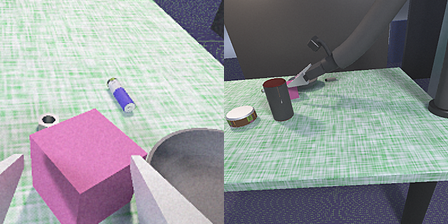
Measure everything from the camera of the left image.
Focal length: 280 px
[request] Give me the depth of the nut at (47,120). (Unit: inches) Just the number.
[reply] 10.8
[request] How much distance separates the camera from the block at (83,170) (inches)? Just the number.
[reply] 6.5
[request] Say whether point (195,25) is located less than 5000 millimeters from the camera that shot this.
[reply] yes
